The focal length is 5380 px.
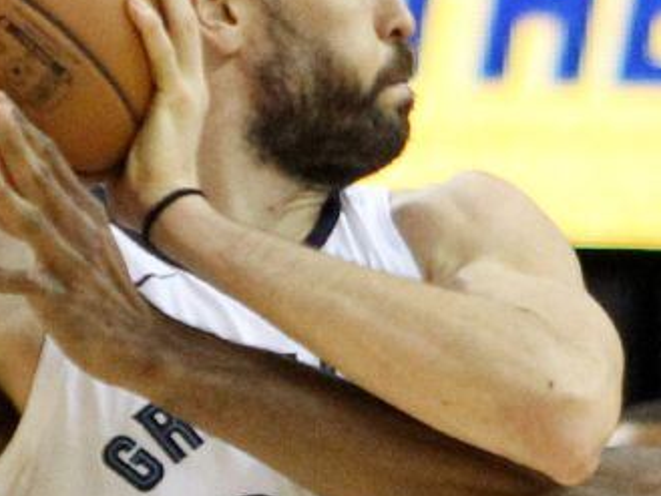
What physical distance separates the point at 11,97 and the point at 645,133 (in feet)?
21.8

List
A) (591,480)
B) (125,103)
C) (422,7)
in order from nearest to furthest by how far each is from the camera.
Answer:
1. (125,103)
2. (591,480)
3. (422,7)

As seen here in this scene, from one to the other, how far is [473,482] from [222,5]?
0.69 metres

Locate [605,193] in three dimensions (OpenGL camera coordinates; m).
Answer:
(0.64, 0.13, -12.46)

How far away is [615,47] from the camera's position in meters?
12.7

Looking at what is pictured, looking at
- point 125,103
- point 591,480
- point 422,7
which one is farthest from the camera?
point 422,7

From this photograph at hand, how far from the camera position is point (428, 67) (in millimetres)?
12574

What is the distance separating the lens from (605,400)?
632 centimetres

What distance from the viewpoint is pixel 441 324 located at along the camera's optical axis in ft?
20.2

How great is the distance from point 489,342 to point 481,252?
52 cm

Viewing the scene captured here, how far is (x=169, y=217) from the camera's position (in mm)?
6135

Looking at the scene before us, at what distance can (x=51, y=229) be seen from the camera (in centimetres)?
608

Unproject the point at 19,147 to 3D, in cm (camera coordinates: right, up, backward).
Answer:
(-34, 11, -595)

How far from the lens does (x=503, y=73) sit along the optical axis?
41.4 feet

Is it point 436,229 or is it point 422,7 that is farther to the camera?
point 422,7

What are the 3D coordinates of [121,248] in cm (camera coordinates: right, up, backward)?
(-26, 0, -674)

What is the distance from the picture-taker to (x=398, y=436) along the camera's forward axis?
6673 millimetres

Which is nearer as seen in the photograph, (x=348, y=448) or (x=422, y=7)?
(x=348, y=448)

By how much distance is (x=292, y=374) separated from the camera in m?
6.58

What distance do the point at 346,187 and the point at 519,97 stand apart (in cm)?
560

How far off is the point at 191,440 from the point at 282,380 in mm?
132

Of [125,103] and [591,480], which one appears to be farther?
[591,480]

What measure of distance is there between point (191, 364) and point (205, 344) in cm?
10
